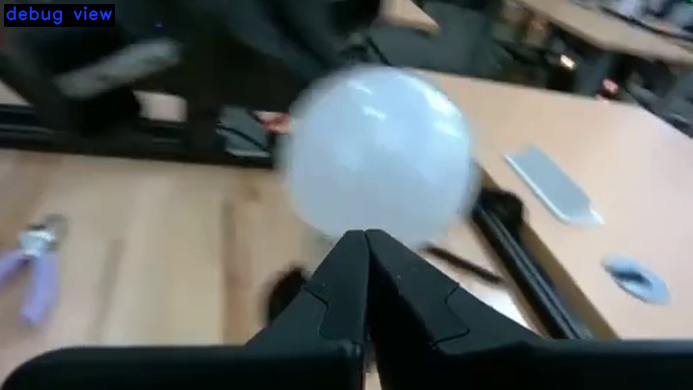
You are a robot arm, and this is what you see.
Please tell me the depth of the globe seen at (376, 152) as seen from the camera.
~13.7 cm
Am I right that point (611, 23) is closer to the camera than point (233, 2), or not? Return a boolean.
False
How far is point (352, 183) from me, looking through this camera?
~13.8 cm
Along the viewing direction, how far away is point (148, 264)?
~42.6 cm
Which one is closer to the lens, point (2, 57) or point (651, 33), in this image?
Point (2, 57)
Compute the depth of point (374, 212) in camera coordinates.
~14.0 cm
